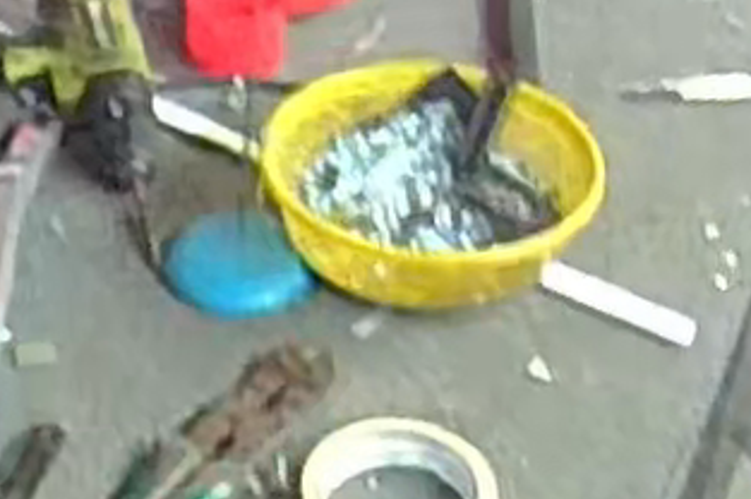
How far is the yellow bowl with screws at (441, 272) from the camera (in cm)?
98.7
